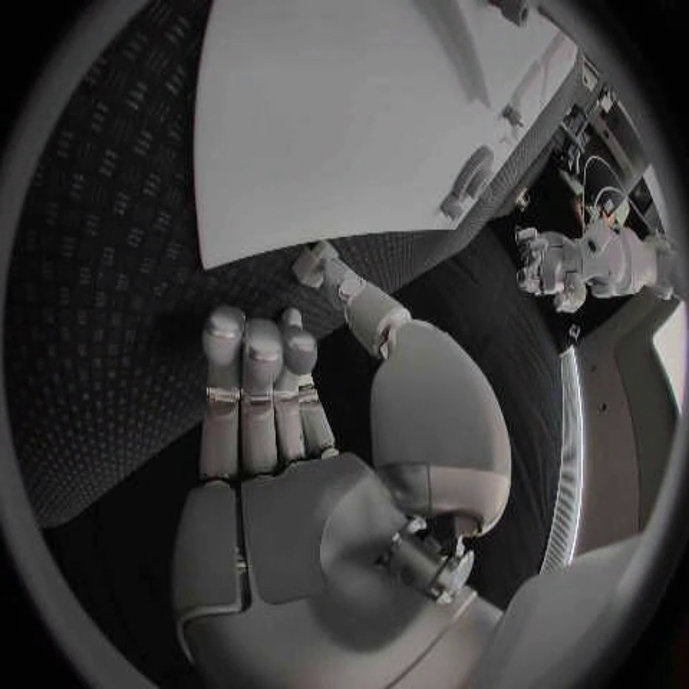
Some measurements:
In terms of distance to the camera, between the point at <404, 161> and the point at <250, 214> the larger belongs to the point at <404, 161>.
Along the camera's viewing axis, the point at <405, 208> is 143 mm out.
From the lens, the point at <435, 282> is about 1043 mm away.
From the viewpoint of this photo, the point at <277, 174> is 63 mm away.
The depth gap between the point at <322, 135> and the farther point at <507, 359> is 917 mm.
